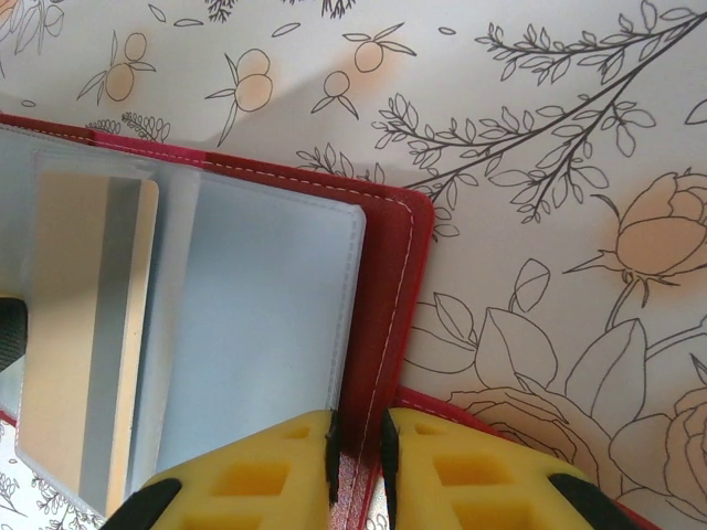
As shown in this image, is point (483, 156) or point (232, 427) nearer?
point (483, 156)

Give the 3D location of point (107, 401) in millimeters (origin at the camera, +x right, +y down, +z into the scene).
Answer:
(-69, 38, 118)

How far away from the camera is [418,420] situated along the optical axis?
8.2 cm

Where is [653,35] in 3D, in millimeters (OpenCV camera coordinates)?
(50, -39, 72)

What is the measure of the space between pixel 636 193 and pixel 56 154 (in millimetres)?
148

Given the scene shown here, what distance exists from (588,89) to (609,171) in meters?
0.015

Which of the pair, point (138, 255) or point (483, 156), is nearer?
point (483, 156)

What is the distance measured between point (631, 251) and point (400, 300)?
1.71 inches

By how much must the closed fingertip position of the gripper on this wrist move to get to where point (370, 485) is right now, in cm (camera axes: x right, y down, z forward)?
(0.2, 1.4, 0.3)

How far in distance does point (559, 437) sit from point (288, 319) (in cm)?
6.0

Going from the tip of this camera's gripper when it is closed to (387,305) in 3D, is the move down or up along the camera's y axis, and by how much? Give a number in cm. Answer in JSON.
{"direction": "up", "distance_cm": 2.7}

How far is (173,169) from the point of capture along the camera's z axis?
0.111 m

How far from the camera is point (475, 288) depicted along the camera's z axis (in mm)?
86

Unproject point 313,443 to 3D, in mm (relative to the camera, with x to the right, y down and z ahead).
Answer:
(-8, 31, 74)

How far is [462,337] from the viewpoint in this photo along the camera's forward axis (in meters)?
0.088

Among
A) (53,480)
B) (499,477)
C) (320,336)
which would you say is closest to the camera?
(499,477)

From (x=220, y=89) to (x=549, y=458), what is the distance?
107 mm

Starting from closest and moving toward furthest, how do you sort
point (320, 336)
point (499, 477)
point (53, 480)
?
1. point (499, 477)
2. point (320, 336)
3. point (53, 480)

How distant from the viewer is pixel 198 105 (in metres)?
0.112

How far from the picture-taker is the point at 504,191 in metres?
0.083

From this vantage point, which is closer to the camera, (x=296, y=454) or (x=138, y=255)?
(x=296, y=454)

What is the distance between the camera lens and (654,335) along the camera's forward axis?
7.5cm

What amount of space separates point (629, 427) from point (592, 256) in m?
0.032

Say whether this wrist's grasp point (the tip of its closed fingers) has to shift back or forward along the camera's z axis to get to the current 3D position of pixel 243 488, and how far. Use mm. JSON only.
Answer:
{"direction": "back", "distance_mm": 22}

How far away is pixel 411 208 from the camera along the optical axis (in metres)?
0.090

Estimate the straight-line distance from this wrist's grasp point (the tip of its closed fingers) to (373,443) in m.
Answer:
0.005

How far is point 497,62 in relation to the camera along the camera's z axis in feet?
0.270
